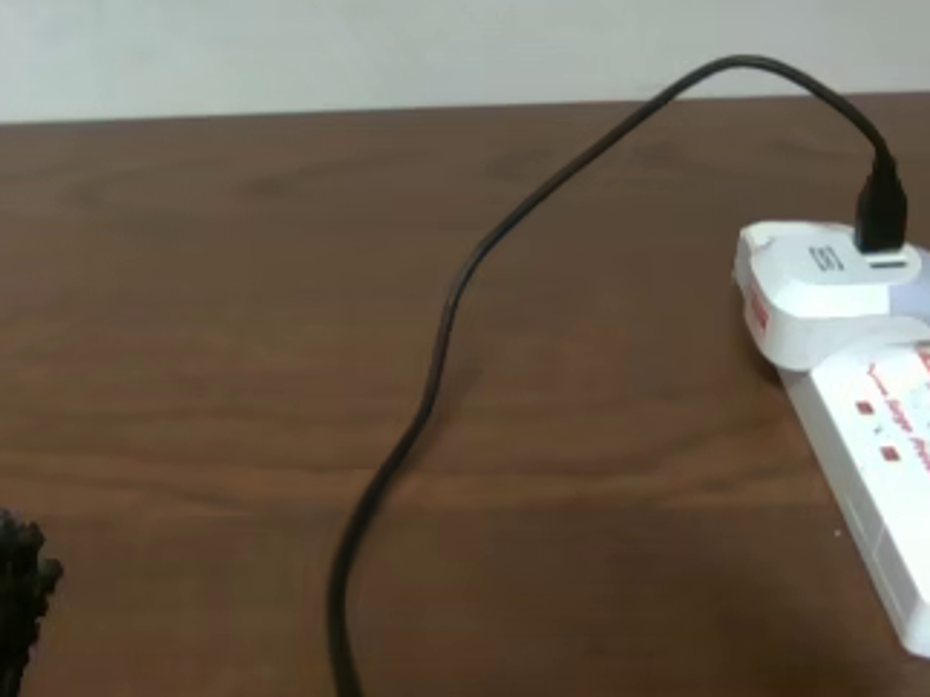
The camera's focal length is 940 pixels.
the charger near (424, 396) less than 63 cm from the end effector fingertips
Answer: Yes.
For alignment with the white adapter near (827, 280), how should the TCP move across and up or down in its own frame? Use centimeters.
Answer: 12.3 cm right, 7.7 cm down.
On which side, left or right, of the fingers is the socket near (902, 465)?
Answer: Right.
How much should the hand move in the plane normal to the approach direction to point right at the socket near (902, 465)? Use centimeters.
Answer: 13.4 cm right, 11.5 cm down.
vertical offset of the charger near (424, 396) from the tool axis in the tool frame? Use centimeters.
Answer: 13.5 cm down.
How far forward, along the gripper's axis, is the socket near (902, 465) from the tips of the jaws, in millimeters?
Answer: 169 mm.
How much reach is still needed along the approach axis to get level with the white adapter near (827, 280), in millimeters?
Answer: 224 mm.
